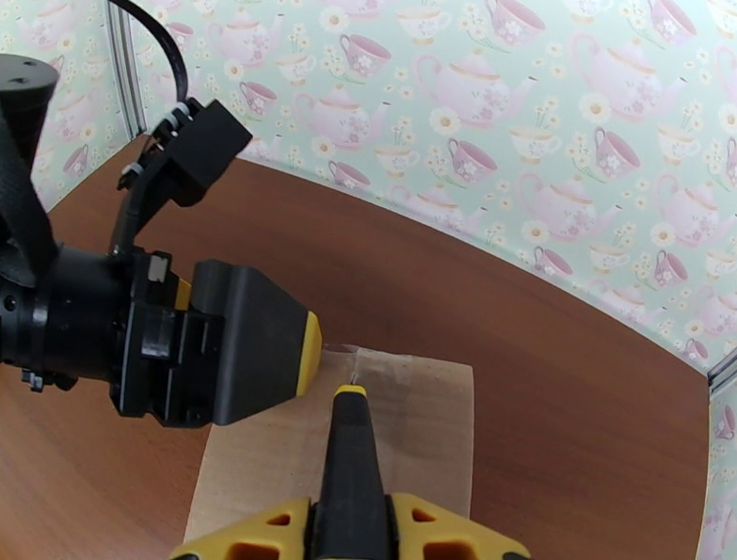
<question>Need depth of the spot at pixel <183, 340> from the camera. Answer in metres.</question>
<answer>Approx. 0.130 metres</answer>
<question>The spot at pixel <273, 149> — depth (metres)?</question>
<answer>Approx. 0.594 metres</answer>
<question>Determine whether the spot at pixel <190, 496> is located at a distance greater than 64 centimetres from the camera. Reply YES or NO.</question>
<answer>NO</answer>
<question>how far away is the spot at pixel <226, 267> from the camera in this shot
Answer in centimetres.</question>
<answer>Approx. 14.3 centimetres</answer>
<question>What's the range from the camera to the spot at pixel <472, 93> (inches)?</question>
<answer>Approx. 16.3 inches</answer>
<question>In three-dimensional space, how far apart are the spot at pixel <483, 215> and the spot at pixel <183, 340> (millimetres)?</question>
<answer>Approx. 468 millimetres</answer>
